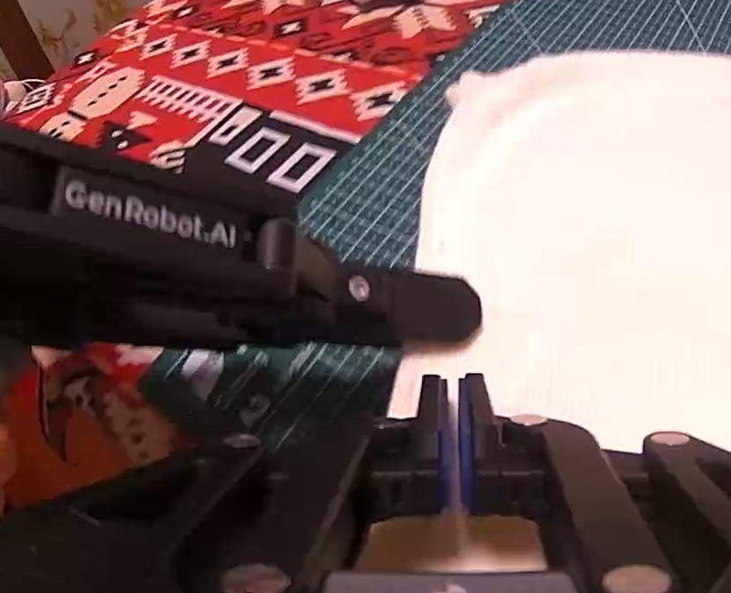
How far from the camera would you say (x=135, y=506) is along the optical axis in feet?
0.245

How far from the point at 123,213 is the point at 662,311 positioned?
0.435ft

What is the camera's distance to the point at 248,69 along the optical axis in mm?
400

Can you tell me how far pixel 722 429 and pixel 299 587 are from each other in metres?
0.120

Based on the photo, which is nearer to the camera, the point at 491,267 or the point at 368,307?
the point at 368,307

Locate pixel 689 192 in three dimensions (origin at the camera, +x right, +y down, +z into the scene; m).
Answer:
(0.097, -0.030, 0.177)

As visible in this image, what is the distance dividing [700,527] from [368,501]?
0.154ft

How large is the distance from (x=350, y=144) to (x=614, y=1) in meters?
0.194

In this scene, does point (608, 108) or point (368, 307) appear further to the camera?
point (608, 108)

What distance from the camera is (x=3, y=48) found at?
1.296m

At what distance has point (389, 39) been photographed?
0.382 m

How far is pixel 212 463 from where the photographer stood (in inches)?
3.32

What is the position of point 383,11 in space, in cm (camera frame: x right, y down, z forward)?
(0.9, -19.0, 40.9)

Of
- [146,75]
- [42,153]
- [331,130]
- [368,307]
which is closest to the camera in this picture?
[42,153]

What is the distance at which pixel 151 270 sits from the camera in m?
0.123

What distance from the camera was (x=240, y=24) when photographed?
0.451m

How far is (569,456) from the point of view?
0.284ft

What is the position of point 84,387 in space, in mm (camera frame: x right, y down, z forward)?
(-125, 42, 269)

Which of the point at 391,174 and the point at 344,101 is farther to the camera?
the point at 344,101

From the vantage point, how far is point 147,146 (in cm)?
37.4

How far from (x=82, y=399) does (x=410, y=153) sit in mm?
188

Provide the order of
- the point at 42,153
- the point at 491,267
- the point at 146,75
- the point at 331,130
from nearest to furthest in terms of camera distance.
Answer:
the point at 42,153 < the point at 491,267 < the point at 331,130 < the point at 146,75

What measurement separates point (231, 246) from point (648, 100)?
0.491 ft
